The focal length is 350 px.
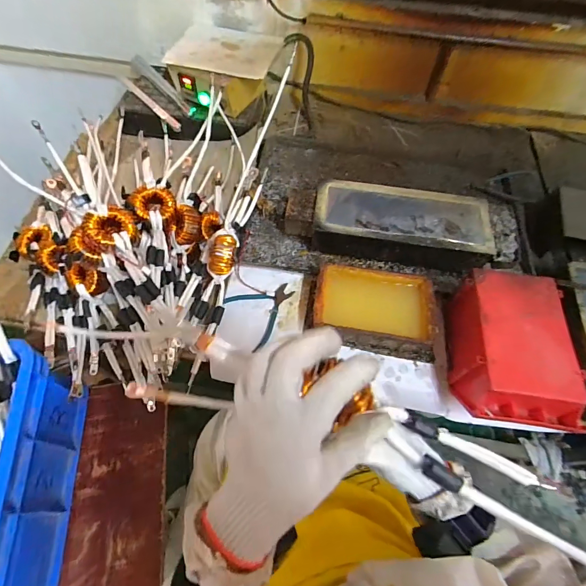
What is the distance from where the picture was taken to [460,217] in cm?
69.4

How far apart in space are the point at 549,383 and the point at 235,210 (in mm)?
593

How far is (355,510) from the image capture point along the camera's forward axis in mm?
509

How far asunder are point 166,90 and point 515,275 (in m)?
0.93

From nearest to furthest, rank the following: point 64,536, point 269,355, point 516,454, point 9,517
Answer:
1. point 269,355
2. point 9,517
3. point 64,536
4. point 516,454

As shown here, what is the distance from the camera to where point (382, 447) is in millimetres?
322

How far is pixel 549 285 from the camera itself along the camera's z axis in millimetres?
573

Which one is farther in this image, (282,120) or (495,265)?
(282,120)

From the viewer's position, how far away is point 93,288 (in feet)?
2.06

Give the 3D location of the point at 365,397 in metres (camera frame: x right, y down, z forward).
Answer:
(0.064, 0.091, 0.310)

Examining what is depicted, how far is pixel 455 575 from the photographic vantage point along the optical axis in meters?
0.26

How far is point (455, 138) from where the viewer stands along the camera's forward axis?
102.3 cm

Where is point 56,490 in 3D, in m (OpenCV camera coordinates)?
(-0.400, 0.334, 0.605)

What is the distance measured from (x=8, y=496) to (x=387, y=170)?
951 millimetres

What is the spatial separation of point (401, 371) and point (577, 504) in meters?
1.31

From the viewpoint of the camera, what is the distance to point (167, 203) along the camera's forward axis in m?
0.65

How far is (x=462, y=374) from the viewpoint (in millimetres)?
563

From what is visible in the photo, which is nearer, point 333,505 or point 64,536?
point 333,505

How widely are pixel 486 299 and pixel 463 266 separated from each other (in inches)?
6.19

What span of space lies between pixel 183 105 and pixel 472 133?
0.81 m

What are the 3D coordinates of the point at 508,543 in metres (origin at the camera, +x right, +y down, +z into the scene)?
(0.205, 0.238, 0.342)

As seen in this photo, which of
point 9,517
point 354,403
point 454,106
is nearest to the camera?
point 354,403

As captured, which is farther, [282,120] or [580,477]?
[580,477]
